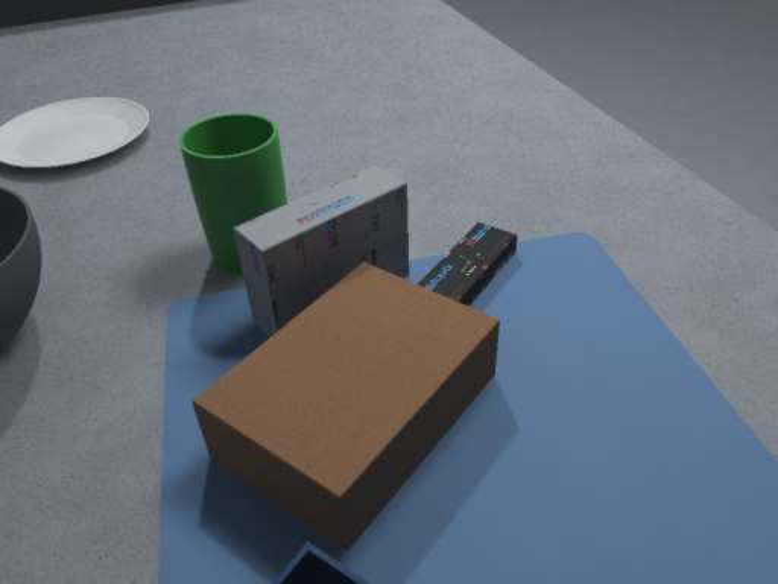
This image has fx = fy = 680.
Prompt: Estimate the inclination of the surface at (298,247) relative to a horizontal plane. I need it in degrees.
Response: 90

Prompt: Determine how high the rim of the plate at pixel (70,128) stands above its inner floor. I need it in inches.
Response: 0.4

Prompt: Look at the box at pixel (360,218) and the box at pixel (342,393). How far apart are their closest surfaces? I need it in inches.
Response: 0.7

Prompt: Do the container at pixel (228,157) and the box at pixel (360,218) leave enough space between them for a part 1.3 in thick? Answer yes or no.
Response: Yes.

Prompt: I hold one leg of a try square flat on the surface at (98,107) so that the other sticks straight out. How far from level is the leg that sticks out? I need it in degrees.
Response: 70

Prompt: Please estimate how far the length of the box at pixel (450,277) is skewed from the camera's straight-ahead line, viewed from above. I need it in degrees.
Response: 36

